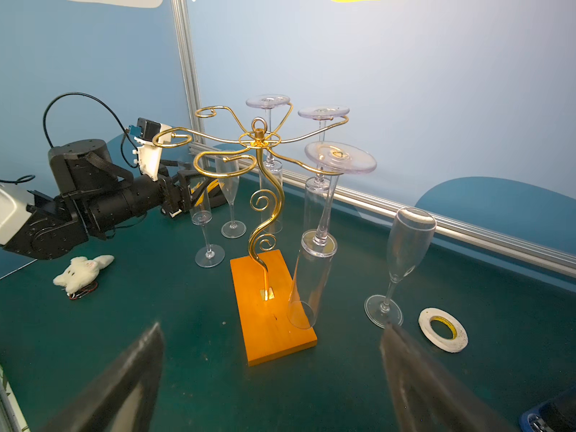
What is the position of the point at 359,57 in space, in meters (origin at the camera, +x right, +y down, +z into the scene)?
(0.161, -0.340, 0.547)

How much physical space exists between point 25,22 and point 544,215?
3.781 feet

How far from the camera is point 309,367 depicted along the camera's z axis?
0.413m

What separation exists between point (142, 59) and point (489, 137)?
0.911 m

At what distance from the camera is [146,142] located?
1.187 ft

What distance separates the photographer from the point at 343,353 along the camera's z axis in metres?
0.434

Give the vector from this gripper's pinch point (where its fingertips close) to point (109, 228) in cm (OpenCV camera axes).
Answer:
(-26.1, -2.7, 25.0)

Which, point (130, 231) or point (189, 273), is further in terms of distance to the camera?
point (130, 231)

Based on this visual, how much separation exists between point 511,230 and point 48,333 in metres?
0.954

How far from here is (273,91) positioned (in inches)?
27.31

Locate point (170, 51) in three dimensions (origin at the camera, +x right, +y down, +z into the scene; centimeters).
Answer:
(-39.3, -51.3, 73.7)

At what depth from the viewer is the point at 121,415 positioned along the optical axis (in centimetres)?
7.4

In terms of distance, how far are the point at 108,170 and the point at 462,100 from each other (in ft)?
2.121

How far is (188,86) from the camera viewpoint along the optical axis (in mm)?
823

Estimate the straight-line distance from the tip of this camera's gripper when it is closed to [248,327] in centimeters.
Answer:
37.2

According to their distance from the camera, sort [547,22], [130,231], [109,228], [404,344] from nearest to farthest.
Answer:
[404,344] < [109,228] < [547,22] < [130,231]

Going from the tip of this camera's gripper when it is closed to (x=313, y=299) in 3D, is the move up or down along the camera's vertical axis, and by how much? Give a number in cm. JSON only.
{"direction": "down", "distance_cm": 6.5}

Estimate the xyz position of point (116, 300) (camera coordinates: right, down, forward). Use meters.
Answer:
(-0.356, 0.163, 0.483)

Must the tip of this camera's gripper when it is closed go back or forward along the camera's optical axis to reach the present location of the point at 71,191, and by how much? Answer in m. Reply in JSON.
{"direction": "forward", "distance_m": 0.203}

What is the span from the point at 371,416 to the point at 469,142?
510 mm

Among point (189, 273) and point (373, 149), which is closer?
point (189, 273)

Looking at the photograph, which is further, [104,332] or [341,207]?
[341,207]

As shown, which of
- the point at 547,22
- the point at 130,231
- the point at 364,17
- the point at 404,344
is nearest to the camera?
the point at 404,344

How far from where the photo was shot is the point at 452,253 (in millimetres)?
628

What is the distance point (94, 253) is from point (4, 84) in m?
0.393

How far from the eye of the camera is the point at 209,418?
1.161 feet

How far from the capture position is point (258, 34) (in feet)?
2.083
